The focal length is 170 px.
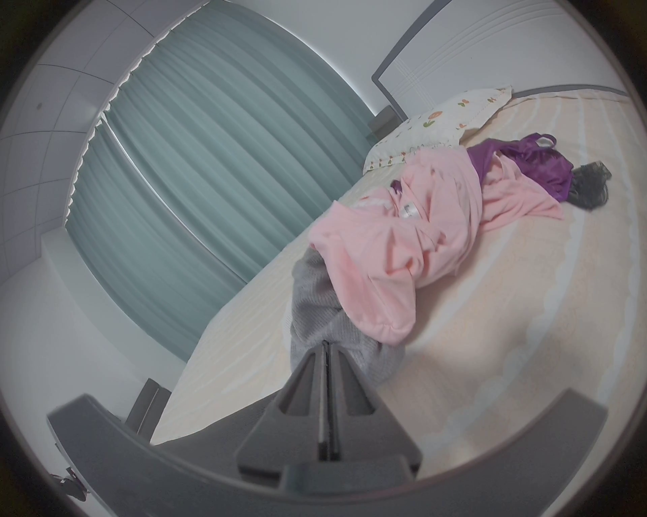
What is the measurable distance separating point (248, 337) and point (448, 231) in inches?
19.05

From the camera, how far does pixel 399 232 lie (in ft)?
0.394

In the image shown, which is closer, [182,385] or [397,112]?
[182,385]

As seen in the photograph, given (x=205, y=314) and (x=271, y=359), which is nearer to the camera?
(x=271, y=359)

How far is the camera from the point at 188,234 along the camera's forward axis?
1.220 meters

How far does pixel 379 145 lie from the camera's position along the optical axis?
0.734 meters

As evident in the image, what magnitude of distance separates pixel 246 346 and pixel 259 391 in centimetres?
18.4

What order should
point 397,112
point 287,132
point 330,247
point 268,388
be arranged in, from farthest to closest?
point 287,132 → point 397,112 → point 268,388 → point 330,247

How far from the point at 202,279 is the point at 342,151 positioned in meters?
1.609

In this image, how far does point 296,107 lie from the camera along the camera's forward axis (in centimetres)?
103.1

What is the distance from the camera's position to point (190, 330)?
155.7 centimetres

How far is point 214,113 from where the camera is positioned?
0.925 metres

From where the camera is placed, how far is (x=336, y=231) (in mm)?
165

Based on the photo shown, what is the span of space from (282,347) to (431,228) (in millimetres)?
289

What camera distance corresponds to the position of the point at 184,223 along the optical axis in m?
1.178

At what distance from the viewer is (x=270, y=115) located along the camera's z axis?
102.1 centimetres

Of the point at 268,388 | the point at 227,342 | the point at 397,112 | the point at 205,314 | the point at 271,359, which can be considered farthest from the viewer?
the point at 205,314

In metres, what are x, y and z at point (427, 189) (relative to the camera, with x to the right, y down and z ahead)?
(0.099, -0.066, 0.145)

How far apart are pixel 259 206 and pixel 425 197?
1.288 m

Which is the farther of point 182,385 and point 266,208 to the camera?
point 266,208

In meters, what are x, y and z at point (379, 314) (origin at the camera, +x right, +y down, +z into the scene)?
(0.045, 0.044, 0.132)

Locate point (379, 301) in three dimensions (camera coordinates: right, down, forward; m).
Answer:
(0.044, 0.032, 0.129)

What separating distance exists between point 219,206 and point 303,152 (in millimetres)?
756
